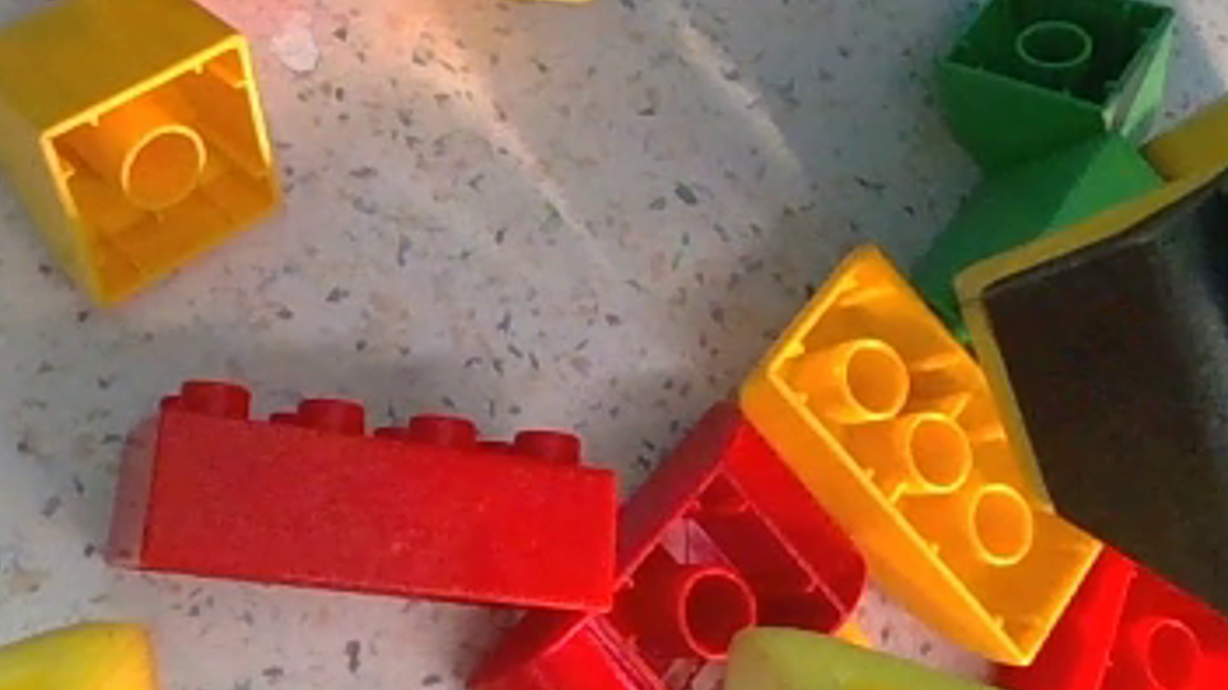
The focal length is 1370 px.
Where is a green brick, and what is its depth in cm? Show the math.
Position in the image: (1061, 64)
Edges: (944, 56), (1155, 109)
Size in pixels = √((1155 - 944)² + (109 - 56)²) = 218 px
Real size ≈ 3.9 cm
Distance from the camera = focal length × real size / size in pixels = 1370 × 3.9 / 218 = 24.5 cm
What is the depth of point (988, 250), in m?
0.235
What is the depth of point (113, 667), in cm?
8.3
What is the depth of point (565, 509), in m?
0.184
